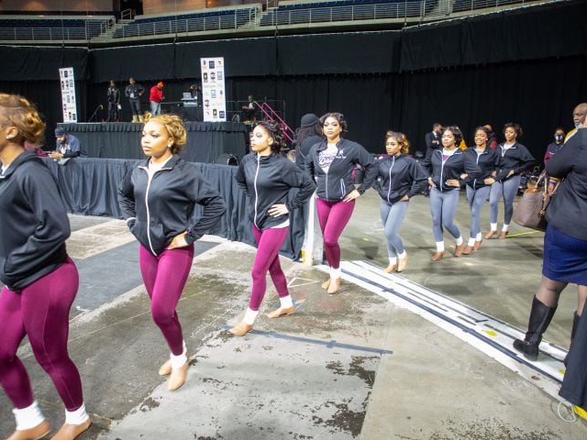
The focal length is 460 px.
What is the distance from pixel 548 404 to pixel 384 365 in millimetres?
1027

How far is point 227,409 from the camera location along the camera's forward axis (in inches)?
108

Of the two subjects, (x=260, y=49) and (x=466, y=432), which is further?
(x=260, y=49)

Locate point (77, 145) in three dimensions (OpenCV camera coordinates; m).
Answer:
(-4.39, -1.52, 9.46)

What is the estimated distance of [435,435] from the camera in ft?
8.19

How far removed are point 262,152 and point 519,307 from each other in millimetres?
2930

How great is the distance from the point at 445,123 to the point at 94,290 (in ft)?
46.9

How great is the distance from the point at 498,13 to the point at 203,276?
11.6 metres

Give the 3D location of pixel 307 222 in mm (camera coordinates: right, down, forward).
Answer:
(181, 29, 5865)

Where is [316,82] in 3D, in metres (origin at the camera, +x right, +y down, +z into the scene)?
(0.96, -5.64, 19.01)

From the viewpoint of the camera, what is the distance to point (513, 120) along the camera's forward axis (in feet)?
46.9

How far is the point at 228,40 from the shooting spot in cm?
1866

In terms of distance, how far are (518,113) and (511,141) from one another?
789 cm

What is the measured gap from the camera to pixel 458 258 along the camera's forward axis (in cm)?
633

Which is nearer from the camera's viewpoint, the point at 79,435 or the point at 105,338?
the point at 79,435

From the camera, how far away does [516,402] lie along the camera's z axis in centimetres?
283

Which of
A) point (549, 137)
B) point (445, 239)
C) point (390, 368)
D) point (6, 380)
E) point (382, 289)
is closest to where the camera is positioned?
point (6, 380)

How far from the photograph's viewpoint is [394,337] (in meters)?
3.73

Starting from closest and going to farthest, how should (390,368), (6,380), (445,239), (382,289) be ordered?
(6,380) < (390,368) < (382,289) < (445,239)

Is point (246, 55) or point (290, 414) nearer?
point (290, 414)

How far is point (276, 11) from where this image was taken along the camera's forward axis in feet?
62.6

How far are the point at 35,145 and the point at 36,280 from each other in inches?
27.4

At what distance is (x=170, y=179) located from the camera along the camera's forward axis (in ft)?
8.94
